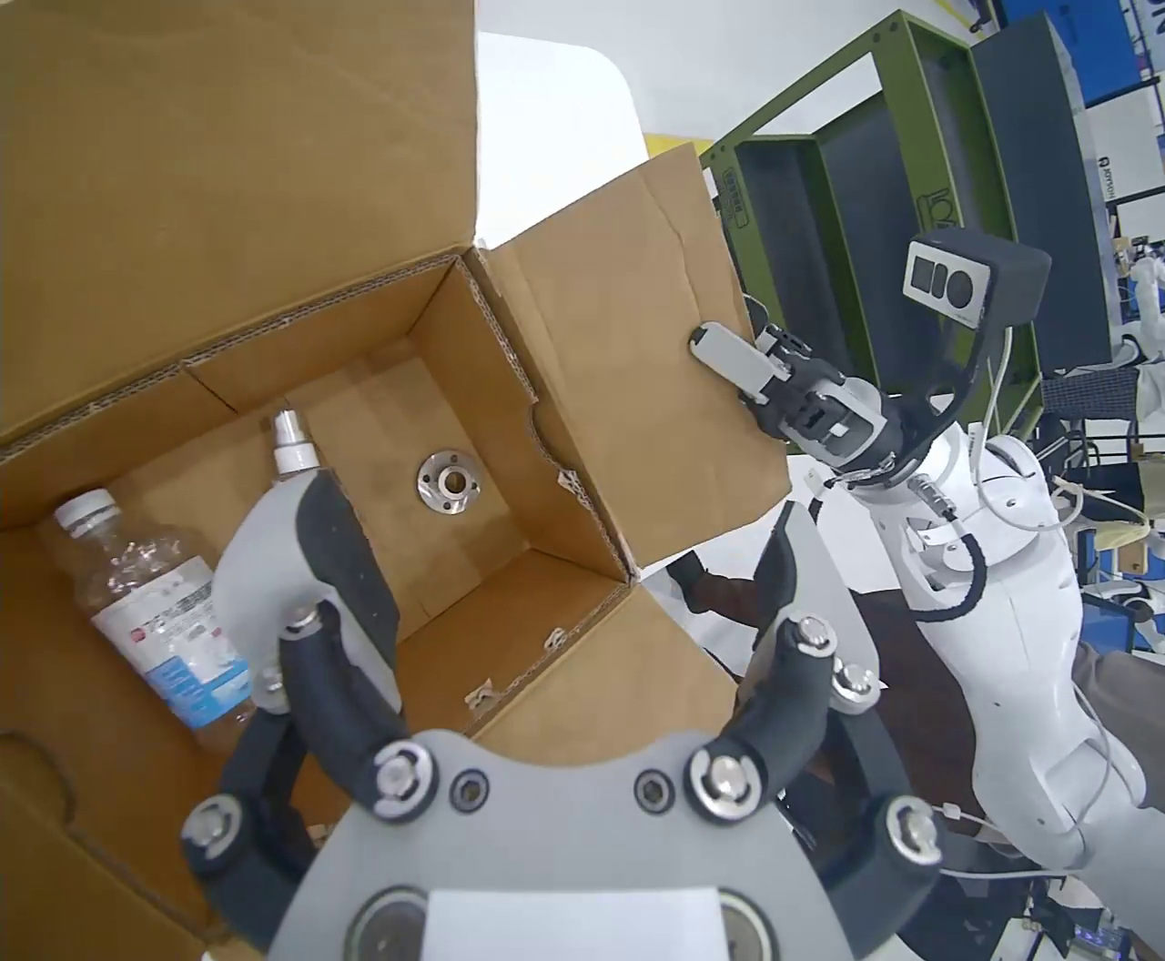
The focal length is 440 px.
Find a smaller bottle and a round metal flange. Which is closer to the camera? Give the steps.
Smaller bottle: pixel (119, 559), depth ≈ 24.4 cm
Round metal flange: pixel (450, 475), depth ≈ 36.8 cm
Comparison: 24.4 < 36.8
Answer: smaller bottle
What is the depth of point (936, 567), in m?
0.300
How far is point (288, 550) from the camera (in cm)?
8.5
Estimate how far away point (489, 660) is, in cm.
28.7
